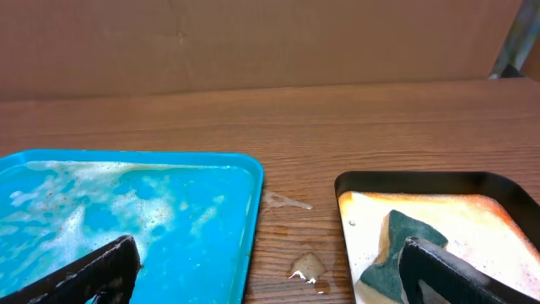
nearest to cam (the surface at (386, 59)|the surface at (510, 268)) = surface at (510, 268)
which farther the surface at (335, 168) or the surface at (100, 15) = surface at (100, 15)
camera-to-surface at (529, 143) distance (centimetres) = 40
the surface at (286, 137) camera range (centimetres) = 45
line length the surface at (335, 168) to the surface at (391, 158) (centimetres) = 8
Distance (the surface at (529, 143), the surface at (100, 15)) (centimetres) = 77
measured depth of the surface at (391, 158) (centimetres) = 39
